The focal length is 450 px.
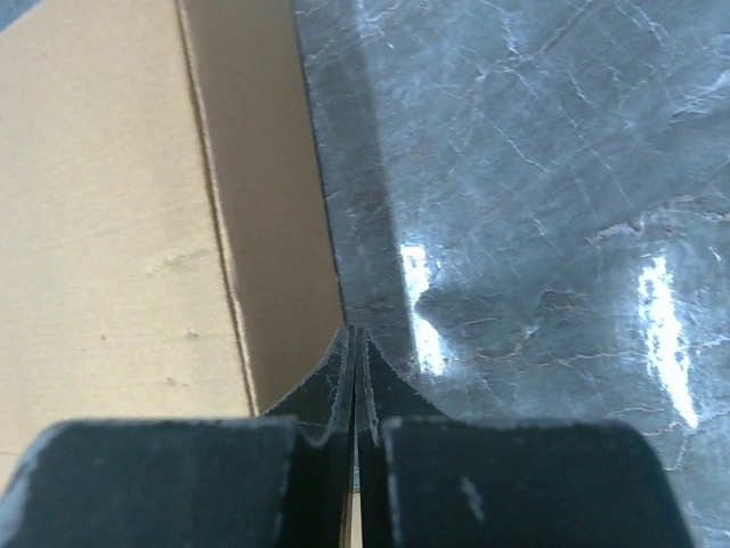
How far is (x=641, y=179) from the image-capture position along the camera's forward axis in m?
0.14

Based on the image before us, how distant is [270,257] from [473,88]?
92 millimetres

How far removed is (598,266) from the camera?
5.69 inches

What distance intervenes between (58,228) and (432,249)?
0.491 feet

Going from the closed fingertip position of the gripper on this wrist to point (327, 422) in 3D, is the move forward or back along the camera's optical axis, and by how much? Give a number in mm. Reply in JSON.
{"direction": "back", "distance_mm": 75}

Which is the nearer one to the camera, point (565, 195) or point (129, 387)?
point (565, 195)

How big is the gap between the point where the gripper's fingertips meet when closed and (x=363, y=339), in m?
0.02

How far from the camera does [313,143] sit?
185 millimetres

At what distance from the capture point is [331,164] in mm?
185

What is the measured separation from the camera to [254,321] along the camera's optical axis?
0.14 meters

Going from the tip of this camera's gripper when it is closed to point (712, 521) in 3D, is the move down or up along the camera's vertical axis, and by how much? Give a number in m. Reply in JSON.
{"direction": "down", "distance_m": 0.056}

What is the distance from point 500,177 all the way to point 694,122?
0.185 ft

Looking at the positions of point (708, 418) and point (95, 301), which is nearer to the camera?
point (708, 418)

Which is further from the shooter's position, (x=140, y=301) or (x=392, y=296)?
(x=392, y=296)

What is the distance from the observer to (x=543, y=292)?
153 mm

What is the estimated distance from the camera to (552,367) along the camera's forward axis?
6.10 inches

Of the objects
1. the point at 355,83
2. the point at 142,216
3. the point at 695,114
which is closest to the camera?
the point at 695,114

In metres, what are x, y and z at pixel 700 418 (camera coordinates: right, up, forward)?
(0.105, -0.044, 0.136)

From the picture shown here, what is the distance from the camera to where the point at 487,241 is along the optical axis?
0.16m

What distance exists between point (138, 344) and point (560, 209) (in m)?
0.16

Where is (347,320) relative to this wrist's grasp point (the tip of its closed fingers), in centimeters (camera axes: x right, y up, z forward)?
(-0.5, 0.1, 4.2)

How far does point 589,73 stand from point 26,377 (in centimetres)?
26.0

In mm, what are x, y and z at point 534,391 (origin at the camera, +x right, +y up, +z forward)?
(61, -41, 159)

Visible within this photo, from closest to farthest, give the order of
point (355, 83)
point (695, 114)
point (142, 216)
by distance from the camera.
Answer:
point (695, 114), point (142, 216), point (355, 83)

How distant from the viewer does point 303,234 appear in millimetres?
172

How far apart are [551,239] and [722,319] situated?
53 millimetres

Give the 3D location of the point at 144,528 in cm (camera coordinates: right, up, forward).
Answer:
(-1.4, -1.7, 2.9)
